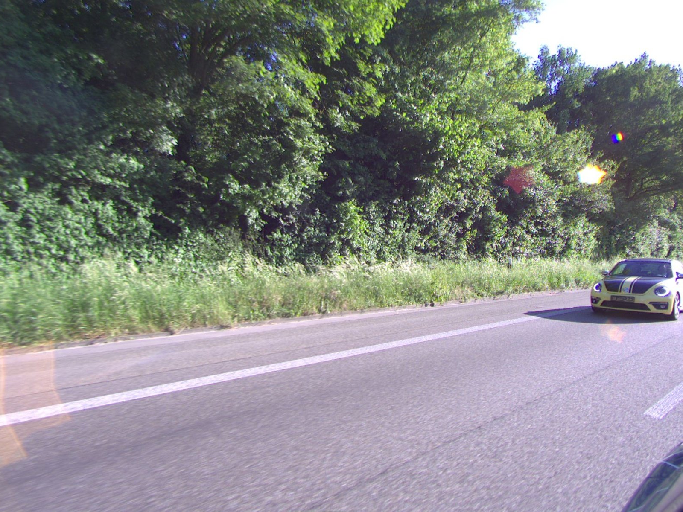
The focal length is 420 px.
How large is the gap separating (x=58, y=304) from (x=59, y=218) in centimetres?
343

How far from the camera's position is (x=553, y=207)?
23856mm

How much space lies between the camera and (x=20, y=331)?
248 inches

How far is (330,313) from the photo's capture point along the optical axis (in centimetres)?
1008

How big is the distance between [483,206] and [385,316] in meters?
13.1

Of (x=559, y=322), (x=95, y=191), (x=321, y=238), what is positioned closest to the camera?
(x=559, y=322)

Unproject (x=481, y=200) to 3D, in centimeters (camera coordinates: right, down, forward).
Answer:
(681, -260, 2073)

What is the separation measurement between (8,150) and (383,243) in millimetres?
11296

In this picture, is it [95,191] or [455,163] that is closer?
[95,191]

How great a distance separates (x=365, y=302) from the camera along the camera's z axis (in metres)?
11.0

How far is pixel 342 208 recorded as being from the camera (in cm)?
1444

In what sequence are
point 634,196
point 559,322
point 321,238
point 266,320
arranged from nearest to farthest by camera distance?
point 266,320
point 559,322
point 321,238
point 634,196

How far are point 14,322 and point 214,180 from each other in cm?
642

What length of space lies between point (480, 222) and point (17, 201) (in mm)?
18640

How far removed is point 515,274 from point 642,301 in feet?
21.6

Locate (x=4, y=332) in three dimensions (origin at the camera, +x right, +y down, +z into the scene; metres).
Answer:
(-4.95, 1.08, 6.15)

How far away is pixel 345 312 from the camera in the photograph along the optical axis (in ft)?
34.0

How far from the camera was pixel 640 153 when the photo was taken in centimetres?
3323

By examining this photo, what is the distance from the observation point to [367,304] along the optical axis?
11042mm

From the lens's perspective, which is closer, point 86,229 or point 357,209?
point 86,229

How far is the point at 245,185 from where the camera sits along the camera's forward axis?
40.2 ft

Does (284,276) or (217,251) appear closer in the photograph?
(284,276)

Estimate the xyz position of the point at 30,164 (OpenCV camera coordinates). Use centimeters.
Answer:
(-703, -200, 944)
